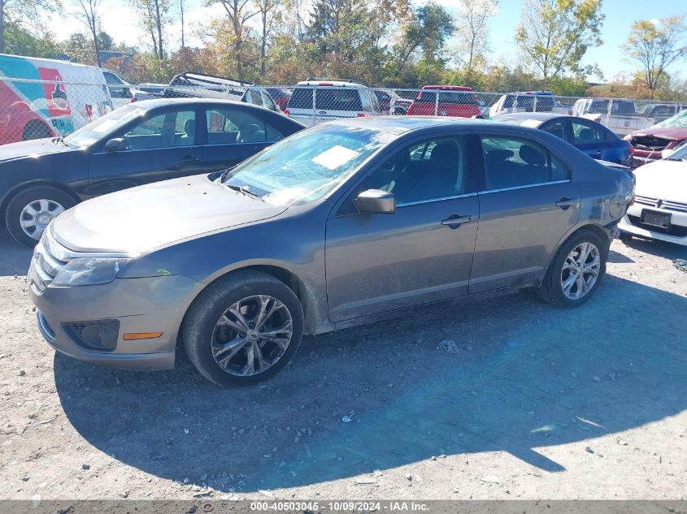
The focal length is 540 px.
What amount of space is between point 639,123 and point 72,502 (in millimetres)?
24423

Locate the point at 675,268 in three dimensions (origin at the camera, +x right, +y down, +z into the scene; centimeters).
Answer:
(393, 13, 641)

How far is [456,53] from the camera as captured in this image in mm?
43156

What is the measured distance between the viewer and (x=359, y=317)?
388cm

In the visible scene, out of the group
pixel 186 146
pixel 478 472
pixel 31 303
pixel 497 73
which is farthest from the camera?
pixel 497 73

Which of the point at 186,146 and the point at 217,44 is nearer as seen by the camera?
the point at 186,146

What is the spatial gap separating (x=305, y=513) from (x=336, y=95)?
1507 cm

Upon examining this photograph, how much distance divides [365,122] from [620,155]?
7.65m

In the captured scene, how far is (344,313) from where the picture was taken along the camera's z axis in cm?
381

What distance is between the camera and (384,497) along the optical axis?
8.73 feet

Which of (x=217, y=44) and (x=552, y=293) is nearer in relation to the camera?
(x=552, y=293)

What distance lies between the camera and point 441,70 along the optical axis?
4012 centimetres

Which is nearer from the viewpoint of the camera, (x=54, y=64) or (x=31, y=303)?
(x=31, y=303)

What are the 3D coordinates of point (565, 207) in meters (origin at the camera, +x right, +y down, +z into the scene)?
(1.93, -0.43, 4.70)

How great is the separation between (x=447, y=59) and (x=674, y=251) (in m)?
37.9

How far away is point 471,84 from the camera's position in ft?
131

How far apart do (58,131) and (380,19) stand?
2908 cm

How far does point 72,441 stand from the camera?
9.78 feet

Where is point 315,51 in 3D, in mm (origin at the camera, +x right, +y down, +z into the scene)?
(-1808, -13452, 35406)

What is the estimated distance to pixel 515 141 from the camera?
4.61 m

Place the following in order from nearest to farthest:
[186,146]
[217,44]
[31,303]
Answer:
[31,303] → [186,146] → [217,44]

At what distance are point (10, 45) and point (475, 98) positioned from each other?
31.7 m

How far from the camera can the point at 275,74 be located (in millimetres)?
32906
